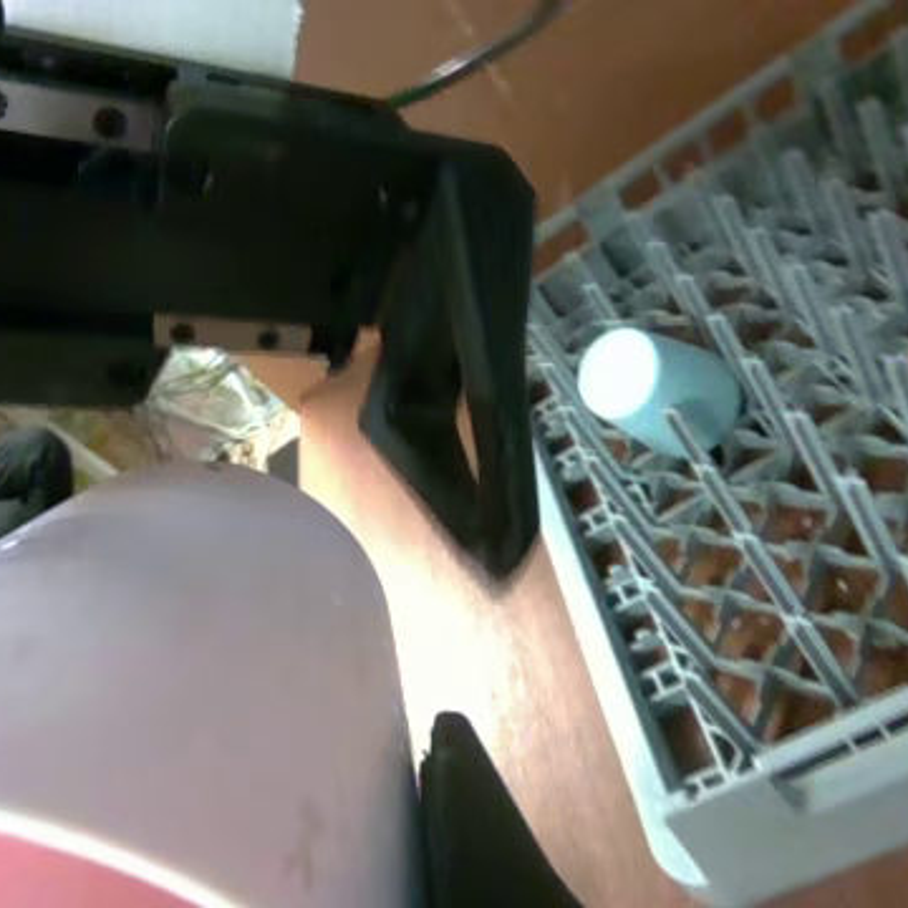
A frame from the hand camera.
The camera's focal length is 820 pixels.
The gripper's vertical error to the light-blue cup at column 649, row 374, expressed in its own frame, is 92 millimetres down.
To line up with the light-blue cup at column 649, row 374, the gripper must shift right.
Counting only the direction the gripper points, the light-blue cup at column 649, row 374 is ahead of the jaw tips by 400 millimetres.
